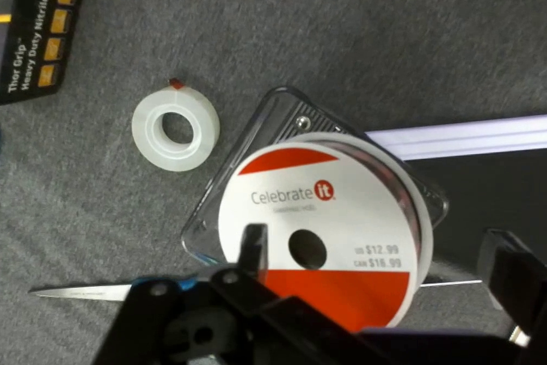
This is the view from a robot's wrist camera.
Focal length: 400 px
If a line-scan sensor read this frame column by column starting from the left edge, which would it capture first, the red-and-white spool at pixel (321, 186) or the white tape roll at pixel (176, 157)?
=> The white tape roll
Suppose you list the objects from nearest to farthest relative to the camera. Is the red-and-white spool at pixel (321, 186) listed earlier than the white tape roll at pixel (176, 157)?
=> Yes
If I tell you to grab whichever is farther left in the image, which do you take, the red-and-white spool at pixel (321, 186) or the white tape roll at pixel (176, 157)?
=> The white tape roll
Which statement about distance from the camera is false: the white tape roll at pixel (176, 157) is nearer or the red-and-white spool at pixel (321, 186) is nearer?
=> The white tape roll is nearer
